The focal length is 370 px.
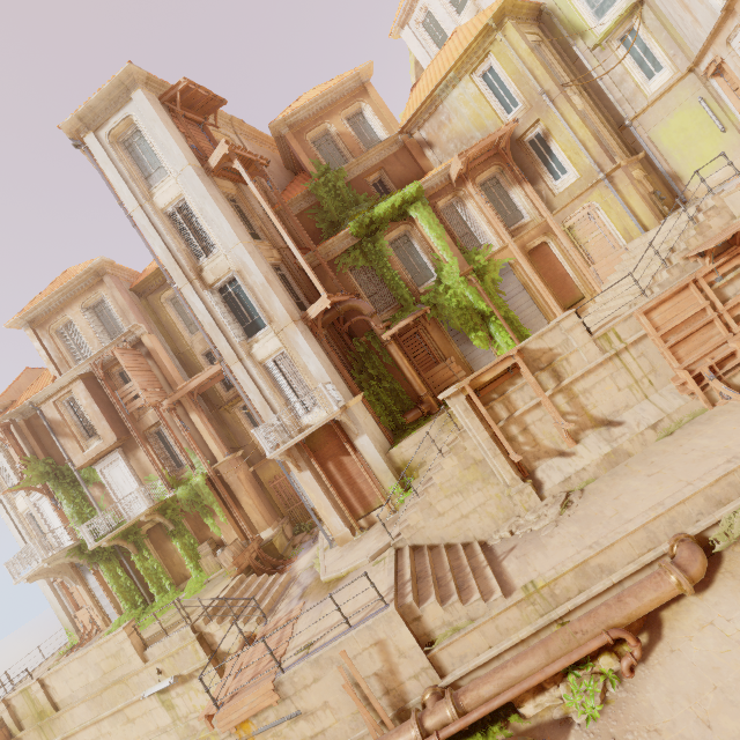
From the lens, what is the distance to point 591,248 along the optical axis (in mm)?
16938

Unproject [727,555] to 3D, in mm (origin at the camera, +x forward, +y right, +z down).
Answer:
(7980, 7719, 4003)

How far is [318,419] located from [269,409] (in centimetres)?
198

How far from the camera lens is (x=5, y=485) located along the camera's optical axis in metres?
21.7

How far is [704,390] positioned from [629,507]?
15.6ft

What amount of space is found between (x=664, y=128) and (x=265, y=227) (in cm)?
1828

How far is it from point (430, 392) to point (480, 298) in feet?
16.1

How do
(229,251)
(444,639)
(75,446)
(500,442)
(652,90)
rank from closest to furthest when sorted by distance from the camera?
1. (444,639)
2. (500,442)
3. (229,251)
4. (652,90)
5. (75,446)

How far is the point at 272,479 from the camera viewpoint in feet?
67.1

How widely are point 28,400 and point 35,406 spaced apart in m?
0.59

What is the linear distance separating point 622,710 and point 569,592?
2.05m

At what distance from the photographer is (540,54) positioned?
56.9 feet

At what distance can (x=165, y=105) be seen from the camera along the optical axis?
1619cm

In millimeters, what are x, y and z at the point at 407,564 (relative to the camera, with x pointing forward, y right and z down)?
(10672, 1084, 5619)

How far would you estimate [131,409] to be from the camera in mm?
19547

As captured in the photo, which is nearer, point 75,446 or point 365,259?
point 365,259

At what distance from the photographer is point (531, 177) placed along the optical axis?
17344 millimetres

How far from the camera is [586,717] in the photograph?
287 inches

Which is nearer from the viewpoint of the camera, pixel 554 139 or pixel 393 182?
pixel 554 139

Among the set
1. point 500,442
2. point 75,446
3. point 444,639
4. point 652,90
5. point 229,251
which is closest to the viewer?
point 444,639

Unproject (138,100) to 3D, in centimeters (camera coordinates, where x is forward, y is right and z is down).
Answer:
(1520, -952, -1109)

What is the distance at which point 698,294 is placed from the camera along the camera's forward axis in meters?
11.2

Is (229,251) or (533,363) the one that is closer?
(533,363)
